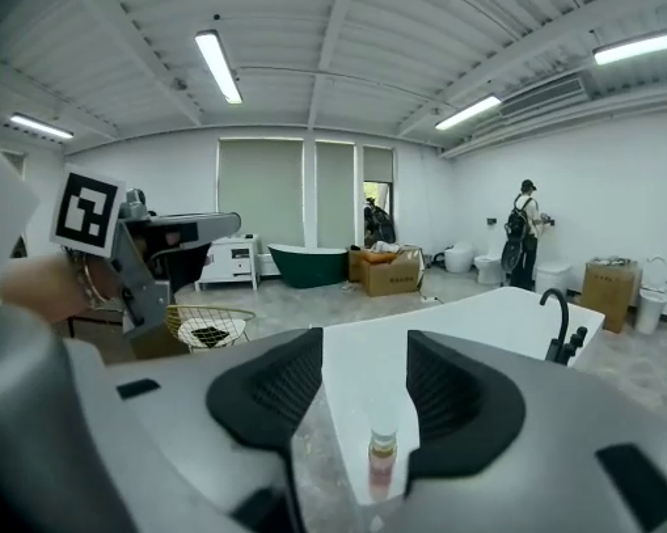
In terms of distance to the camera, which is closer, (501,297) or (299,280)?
(501,297)

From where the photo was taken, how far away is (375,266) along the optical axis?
2.558 metres

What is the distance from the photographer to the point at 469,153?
2951 millimetres

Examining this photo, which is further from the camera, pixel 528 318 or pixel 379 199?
pixel 379 199

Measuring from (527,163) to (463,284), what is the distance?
7.333ft

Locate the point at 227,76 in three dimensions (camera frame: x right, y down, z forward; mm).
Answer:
(-1128, -1767, 1328)

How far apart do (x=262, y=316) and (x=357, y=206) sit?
2496 millimetres

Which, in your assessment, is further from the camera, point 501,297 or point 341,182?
point 341,182

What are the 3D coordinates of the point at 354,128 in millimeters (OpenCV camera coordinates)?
(299, -2354, 2900)

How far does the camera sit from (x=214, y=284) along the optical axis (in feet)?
10.781

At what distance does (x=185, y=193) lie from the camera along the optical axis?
10.024 feet

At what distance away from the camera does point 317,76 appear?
1.577m

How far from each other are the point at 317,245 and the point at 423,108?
2921mm

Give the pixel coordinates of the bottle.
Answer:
[380,459]

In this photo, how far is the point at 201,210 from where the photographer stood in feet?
10.441

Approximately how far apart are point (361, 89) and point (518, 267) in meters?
3.275

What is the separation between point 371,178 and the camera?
3526 mm

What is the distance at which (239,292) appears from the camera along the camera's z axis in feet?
9.710
